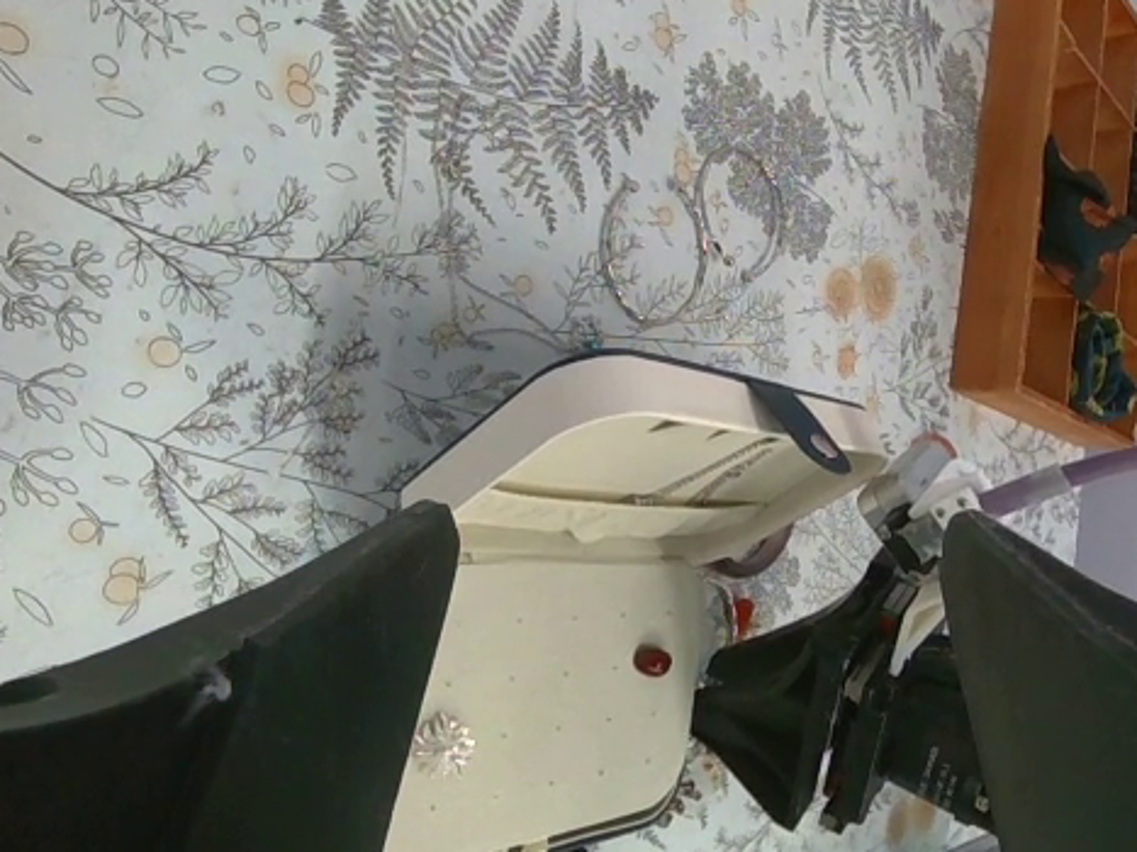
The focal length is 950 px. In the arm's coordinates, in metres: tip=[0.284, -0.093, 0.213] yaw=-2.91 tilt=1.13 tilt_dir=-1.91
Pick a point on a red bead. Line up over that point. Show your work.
Red bead: at (651, 660)
Where the gripper would land: (178, 461)
Gap right in the picture ~ 0.164 m
Gap up in the picture ~ -0.087 m
Picture right, in the arm's axes = (cos(yaw), sin(yaw)) = (cos(-2.91), sin(-2.91)) = (-0.973, -0.230)
Picture up, in the arm's axes = (-sin(yaw), cos(yaw)) = (0.230, -0.973)
Move = gap right * picture right + gap up * picture up = 0.164 * (-0.973, -0.230) + (-0.087) * (0.230, -0.973) = (-0.180, 0.047) m
New position = tip + move = (0.284, -0.093) + (-0.180, 0.047) = (0.104, -0.046) m
Length of the move = sqrt((-0.180)**2 + 0.047**2) = 0.186 m
Lined up already (within 0.02 m)? 0.186 >= 0.02, so no
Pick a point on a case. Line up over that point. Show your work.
Case: at (631, 471)
Where the gripper would land: (178, 461)
Gap right in the picture ~ 0.111 m
Gap up in the picture ~ -0.005 m
Picture right, in the arm's axes = (cos(yaw), sin(yaw)) = (cos(-2.91), sin(-2.91)) = (-0.973, -0.230)
Picture up, in the arm's axes = (-sin(yaw), cos(yaw)) = (0.230, -0.973)
Move = gap right * picture right + gap up * picture up = 0.111 * (-0.973, -0.230) + (-0.005) * (0.230, -0.973) = (-0.109, -0.021) m
New position = tip + move = (0.284, -0.093) + (-0.109, -0.021) = (0.175, -0.114) m
Length of the move = sqrt((-0.109)**2 + (-0.021)**2) = 0.111 m
Lined up already (within 0.02 m)? 0.111 >= 0.02, so no
